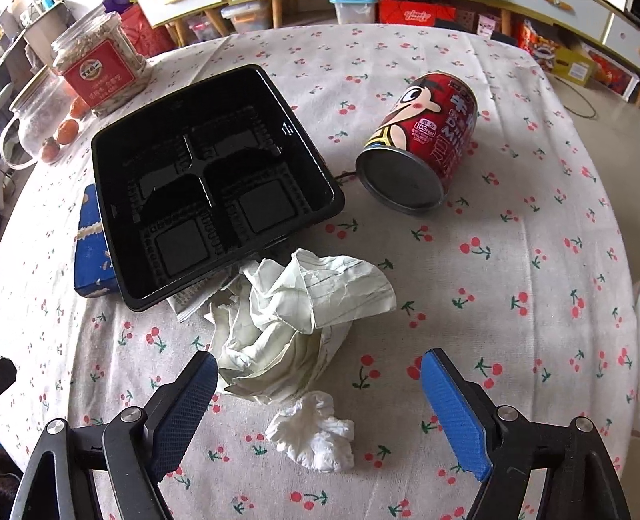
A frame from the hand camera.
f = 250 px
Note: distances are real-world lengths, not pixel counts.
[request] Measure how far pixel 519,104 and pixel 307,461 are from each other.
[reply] 302 millimeters
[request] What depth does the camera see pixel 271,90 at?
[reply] 118 millimeters.
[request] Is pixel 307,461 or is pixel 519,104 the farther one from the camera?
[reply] I'd go with pixel 519,104.
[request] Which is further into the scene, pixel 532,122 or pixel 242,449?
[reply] Pixel 532,122 is farther.
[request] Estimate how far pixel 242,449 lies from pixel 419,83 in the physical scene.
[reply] About 219 millimeters apart.
